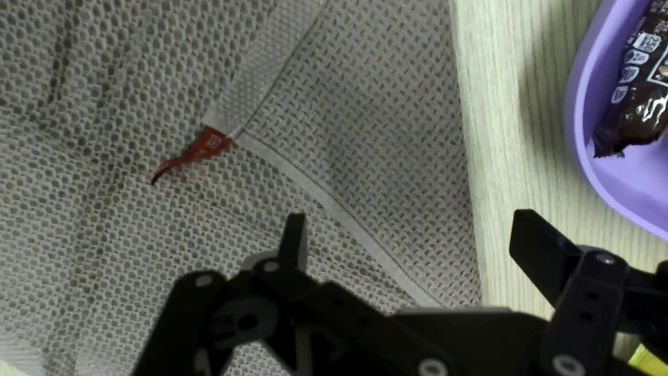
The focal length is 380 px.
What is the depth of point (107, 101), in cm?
17.5
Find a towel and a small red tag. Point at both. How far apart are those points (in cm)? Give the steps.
Towel: at (78, 182), depth ≈ 19.2 cm
Small red tag: at (201, 148), depth ≈ 17.6 cm
Offset across the image ≈ 6.9 cm
Depth offset = 19.2 - 17.6 = 1.6 cm
Distance = √(offset across the image² + depth offset²) = √(6.9² + 1.6²) = 7.1 cm
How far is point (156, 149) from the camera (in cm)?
18.6
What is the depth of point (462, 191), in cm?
18.2
